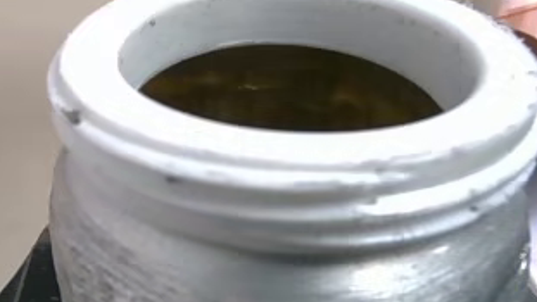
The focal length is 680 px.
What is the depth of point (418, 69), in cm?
6.6
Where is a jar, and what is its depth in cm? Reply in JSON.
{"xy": [365, 251], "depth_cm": 5.1}
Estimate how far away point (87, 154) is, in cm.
5.5
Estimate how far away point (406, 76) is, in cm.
6.8
